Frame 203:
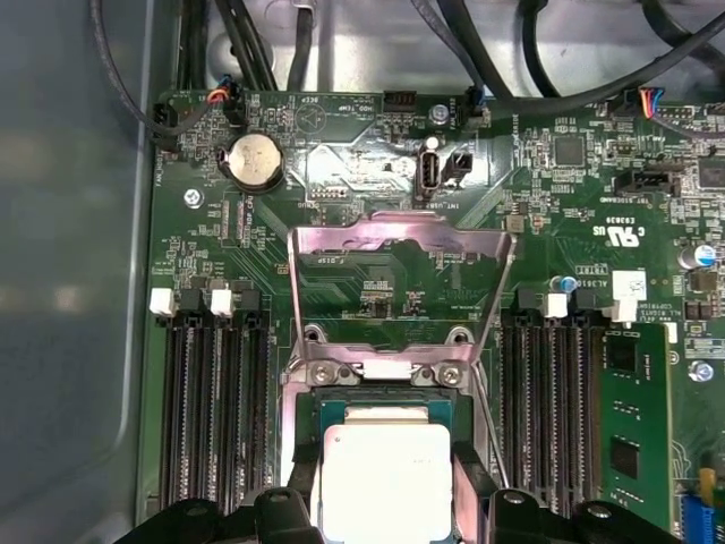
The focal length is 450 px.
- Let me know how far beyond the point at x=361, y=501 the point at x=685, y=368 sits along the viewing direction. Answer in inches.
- Approx. 1.0in.
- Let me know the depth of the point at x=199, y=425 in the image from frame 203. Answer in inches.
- Approx. 6.4in.
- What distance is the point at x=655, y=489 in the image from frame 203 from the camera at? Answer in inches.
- Approx. 5.4in.
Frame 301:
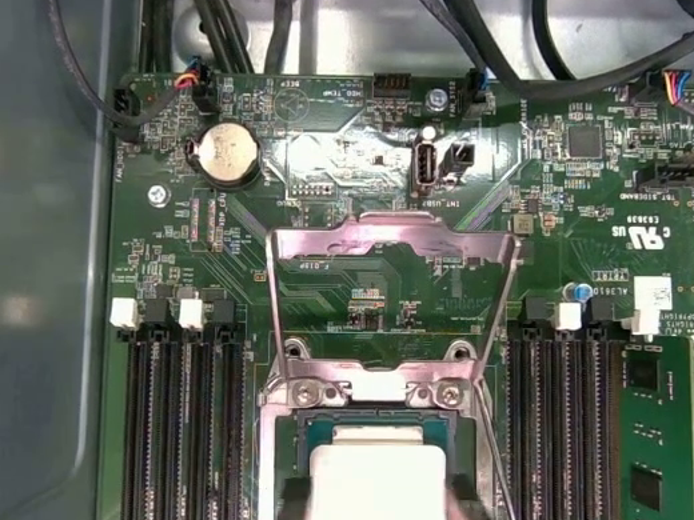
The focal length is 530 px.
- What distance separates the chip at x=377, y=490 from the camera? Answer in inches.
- Approx. 6.4in.
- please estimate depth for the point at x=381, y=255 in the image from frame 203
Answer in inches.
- Approx. 6.8in.
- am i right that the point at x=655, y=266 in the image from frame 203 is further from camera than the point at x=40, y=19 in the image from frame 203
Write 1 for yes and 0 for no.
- 1
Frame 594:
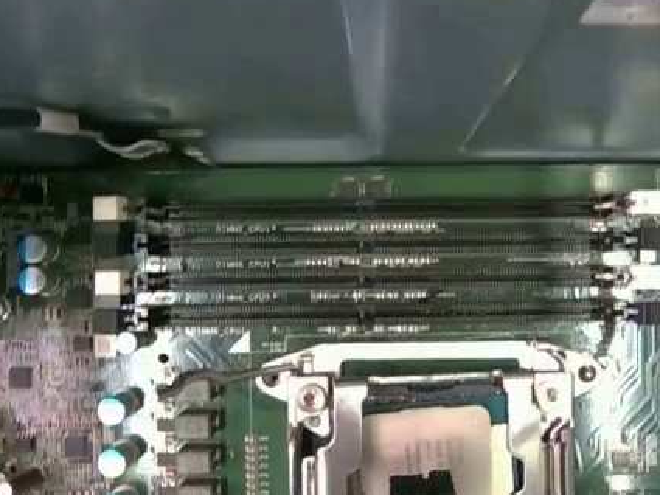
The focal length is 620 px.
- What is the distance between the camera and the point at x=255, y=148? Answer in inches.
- Approx. 7.0in.
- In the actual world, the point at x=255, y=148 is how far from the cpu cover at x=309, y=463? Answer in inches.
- Approx. 3.6in.
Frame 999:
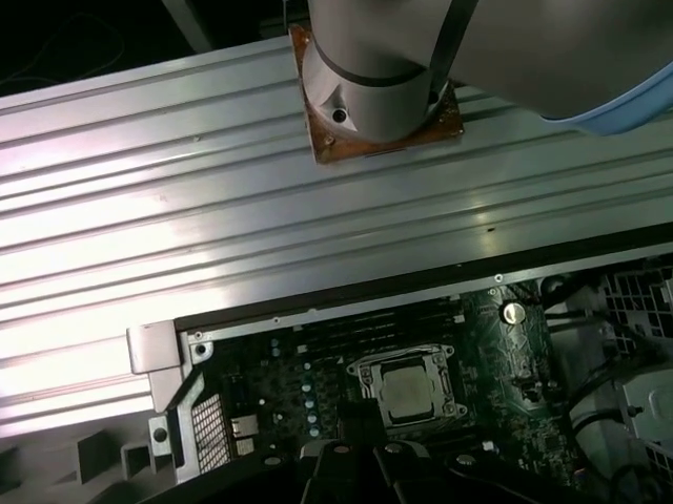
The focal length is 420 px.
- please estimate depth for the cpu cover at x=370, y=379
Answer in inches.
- Approx. 15.3in.
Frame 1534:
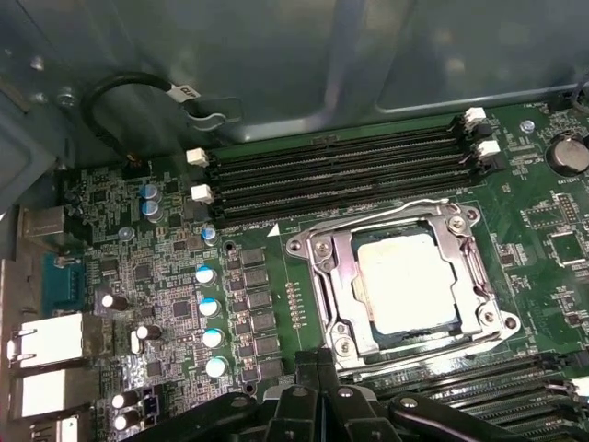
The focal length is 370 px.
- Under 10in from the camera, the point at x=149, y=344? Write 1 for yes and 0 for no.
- 1
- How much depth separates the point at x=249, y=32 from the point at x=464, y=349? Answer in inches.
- Approx. 1.1in.
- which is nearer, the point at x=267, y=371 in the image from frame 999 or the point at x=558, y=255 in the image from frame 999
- The point at x=558, y=255 in the image from frame 999.
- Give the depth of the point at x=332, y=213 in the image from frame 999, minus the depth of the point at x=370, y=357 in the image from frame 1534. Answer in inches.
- 10.8in.
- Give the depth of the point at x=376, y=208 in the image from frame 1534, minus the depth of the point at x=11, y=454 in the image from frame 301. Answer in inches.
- 2.4in.
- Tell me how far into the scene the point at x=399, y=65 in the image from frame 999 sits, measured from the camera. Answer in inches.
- Approx. 12.9in.
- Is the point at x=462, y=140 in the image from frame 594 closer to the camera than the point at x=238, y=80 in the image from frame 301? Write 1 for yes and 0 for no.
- 1
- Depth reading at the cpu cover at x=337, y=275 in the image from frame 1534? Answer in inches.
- Approx. 6.8in.
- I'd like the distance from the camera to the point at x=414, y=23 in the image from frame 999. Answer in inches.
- Approx. 10.0in.
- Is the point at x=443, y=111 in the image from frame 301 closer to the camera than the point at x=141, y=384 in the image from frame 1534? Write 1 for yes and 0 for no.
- 0
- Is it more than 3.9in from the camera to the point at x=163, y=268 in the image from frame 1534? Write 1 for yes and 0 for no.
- 1
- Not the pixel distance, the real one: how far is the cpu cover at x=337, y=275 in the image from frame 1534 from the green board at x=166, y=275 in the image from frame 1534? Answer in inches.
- Approx. 3.2in.
